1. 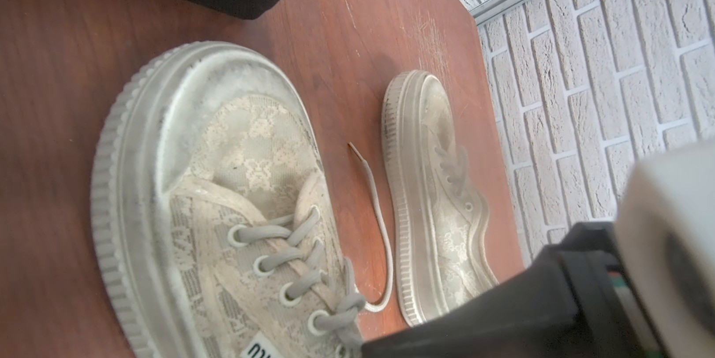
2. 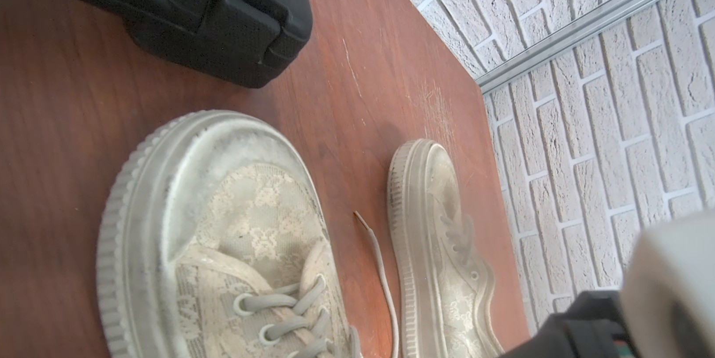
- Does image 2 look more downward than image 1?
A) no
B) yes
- A)
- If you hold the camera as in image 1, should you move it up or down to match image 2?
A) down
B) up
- B)
